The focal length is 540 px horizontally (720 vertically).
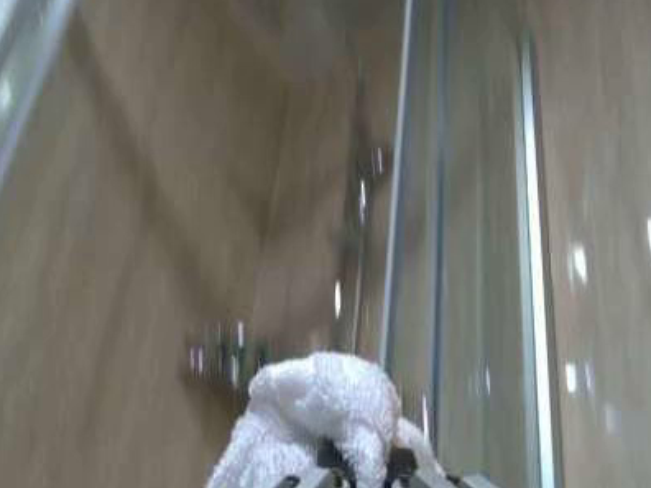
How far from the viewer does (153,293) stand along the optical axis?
1297 millimetres

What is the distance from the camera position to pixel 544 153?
1.07 meters

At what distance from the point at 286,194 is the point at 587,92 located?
2.750 ft

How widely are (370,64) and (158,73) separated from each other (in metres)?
0.58

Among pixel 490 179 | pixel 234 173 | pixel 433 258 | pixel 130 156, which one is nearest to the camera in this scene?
pixel 433 258

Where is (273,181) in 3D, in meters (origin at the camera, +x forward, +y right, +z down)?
(1.659, -0.157, -0.142)

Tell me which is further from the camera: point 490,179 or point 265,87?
point 265,87

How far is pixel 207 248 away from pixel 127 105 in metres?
0.33

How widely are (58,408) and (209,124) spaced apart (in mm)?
701

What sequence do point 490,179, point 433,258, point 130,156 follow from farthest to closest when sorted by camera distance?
point 130,156
point 490,179
point 433,258

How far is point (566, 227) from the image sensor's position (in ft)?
3.21

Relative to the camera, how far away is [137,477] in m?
1.18

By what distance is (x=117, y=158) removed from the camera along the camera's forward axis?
128.6 cm

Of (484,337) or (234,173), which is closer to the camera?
(484,337)

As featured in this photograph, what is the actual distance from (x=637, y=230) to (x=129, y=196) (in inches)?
42.43

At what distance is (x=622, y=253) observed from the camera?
2.930ft

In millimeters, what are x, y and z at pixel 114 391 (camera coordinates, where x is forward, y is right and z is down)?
(1174, -465, 245)

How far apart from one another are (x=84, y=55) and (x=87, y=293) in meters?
0.42

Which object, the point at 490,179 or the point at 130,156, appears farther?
the point at 130,156

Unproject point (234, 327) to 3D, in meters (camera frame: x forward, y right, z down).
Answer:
(1.448, -0.246, 0.171)

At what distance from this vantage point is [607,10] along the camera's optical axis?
3.619ft

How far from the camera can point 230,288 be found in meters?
1.47

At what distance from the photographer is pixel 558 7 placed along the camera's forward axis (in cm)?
118.5
